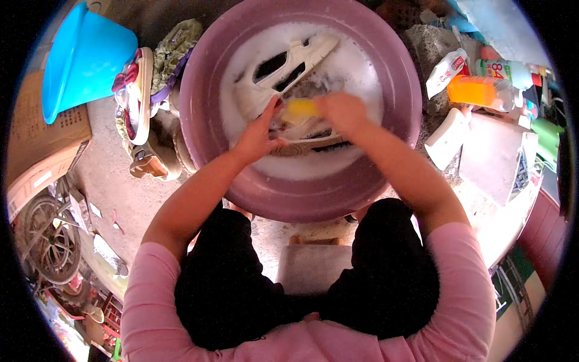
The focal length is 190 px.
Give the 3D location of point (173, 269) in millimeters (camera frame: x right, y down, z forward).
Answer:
(-141, 115, 170)

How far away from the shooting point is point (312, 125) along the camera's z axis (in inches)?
14.64

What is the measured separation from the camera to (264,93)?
13.68 inches

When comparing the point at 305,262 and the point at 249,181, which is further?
the point at 305,262

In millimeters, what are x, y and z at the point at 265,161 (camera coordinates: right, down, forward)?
(-55, -31, 431)

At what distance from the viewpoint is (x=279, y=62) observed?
31.8 cm

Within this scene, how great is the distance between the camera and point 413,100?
11.10 inches

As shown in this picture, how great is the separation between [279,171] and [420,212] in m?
0.308

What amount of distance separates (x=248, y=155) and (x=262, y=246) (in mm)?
430

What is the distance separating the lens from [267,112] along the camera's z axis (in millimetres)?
333

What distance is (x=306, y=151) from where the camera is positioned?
1.323 ft

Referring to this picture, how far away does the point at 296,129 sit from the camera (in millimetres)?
367

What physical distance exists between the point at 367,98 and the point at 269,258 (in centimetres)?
63.2

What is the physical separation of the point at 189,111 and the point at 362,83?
14.21 inches

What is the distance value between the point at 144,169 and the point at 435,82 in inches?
29.83

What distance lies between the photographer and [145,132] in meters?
0.313

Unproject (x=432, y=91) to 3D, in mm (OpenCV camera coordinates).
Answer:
(265, -156, 240)

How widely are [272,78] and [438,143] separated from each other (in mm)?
350

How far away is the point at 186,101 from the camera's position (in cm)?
27.8
